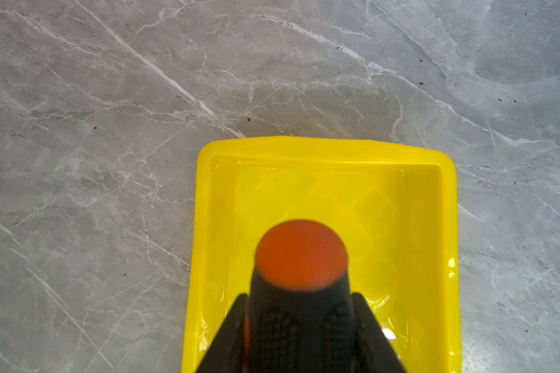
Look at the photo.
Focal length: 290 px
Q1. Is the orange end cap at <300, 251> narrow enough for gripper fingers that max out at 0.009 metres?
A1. no

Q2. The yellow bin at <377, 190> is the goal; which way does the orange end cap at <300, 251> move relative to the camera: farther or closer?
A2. farther

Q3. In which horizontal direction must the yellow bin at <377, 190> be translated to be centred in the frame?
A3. left

